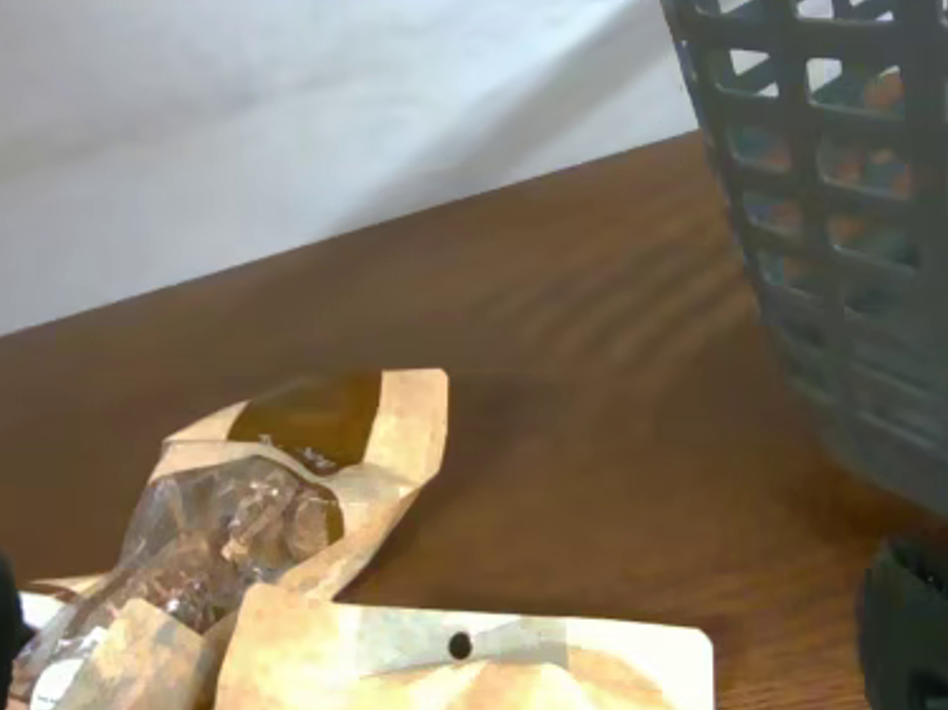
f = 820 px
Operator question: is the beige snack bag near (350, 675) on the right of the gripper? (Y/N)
N.
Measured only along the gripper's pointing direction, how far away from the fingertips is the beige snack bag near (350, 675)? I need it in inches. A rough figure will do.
4 in.
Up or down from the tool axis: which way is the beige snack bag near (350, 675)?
Down.
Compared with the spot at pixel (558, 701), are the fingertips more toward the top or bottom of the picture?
Top.
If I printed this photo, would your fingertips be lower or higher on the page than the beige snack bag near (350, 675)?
Higher.
